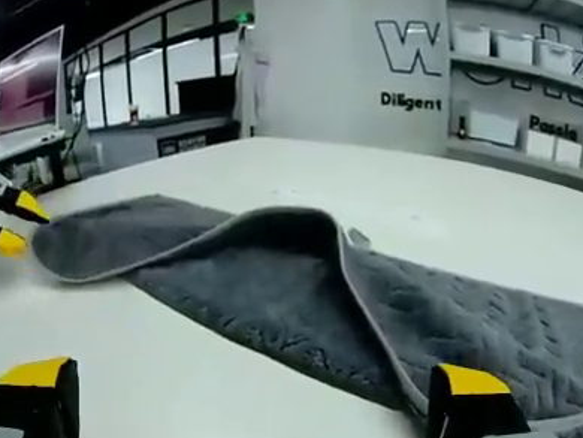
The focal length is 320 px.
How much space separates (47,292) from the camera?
237 millimetres

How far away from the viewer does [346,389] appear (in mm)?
172

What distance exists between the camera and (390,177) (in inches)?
25.86

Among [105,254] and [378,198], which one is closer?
[105,254]

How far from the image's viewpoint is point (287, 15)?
2.390 metres

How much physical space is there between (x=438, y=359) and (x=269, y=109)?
280.6 cm

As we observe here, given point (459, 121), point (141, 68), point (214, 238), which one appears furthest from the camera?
point (141, 68)

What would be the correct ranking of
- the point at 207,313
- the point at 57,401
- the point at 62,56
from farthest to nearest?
1. the point at 62,56
2. the point at 207,313
3. the point at 57,401

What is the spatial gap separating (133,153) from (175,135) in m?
0.373

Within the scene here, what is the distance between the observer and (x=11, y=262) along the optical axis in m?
0.278

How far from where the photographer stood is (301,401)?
0.164 metres

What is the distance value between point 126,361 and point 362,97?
266.5 centimetres

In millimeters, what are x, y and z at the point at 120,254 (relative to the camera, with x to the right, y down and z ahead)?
(-181, 39, 301)

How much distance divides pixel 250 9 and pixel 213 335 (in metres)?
3.896

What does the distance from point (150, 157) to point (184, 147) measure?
30.1 cm

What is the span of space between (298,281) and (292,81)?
8.731 ft

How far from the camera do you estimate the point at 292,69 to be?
2.572 meters

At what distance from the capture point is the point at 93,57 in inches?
181.96

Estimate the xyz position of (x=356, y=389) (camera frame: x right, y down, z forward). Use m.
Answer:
(0.042, 0.102, 0.169)

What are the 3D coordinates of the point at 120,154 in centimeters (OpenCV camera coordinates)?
(-140.5, -54.7, 231.5)

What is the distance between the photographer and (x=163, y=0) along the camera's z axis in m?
3.351

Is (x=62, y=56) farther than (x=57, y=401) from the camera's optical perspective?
Yes

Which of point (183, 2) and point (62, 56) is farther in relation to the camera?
point (183, 2)
